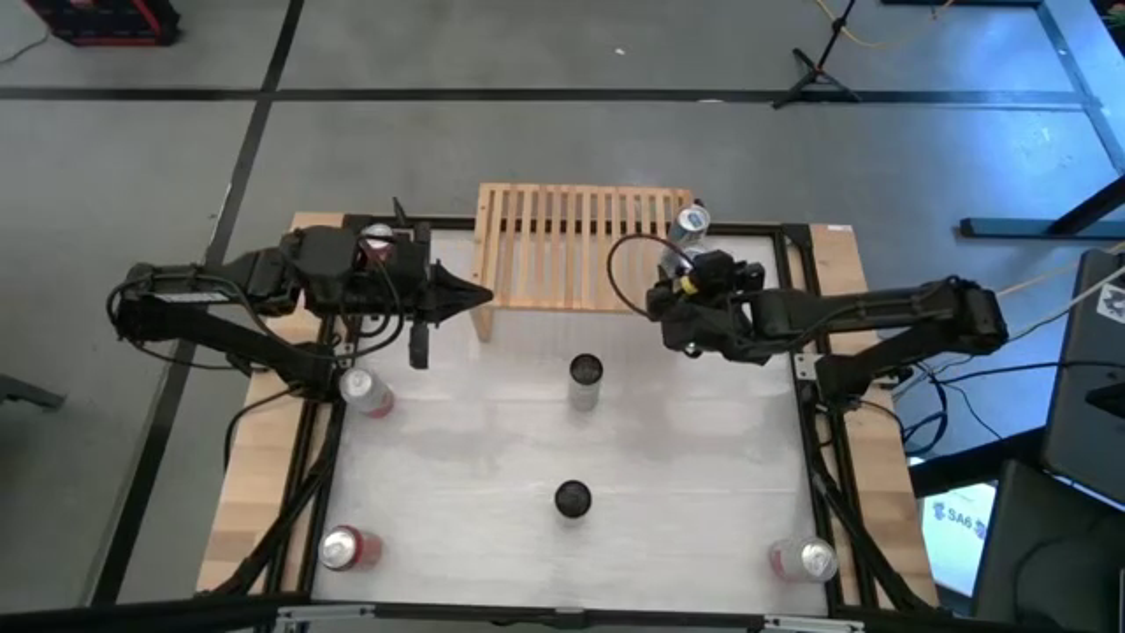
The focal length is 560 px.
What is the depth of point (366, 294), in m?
0.637
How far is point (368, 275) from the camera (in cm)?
64.4
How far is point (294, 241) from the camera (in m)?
0.565
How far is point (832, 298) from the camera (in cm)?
68.6
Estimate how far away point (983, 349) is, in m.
0.688
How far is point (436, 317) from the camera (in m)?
0.660
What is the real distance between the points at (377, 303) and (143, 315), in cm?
31.2
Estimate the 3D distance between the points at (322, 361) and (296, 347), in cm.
4.7
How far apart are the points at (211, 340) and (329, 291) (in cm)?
33.0
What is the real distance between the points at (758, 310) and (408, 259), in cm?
42.6
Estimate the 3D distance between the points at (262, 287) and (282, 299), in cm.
3.5
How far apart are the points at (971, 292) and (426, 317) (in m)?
0.671
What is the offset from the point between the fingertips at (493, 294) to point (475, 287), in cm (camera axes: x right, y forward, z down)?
-2.0, -1.0, -0.8
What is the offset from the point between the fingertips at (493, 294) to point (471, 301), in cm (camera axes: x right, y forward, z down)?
-2.4, -1.3, 0.9
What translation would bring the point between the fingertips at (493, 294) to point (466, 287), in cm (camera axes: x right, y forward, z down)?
-3.0, -1.5, -0.8
